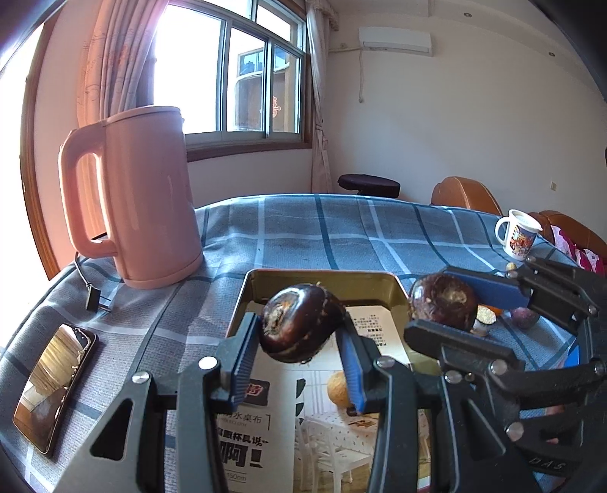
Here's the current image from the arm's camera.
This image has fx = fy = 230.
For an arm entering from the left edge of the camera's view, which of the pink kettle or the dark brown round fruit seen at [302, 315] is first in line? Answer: The pink kettle
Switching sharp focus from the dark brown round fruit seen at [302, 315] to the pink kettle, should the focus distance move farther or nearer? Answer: Farther
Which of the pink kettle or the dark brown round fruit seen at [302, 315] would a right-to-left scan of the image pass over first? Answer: The dark brown round fruit
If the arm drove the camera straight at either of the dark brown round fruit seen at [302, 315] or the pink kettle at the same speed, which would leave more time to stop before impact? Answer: The pink kettle
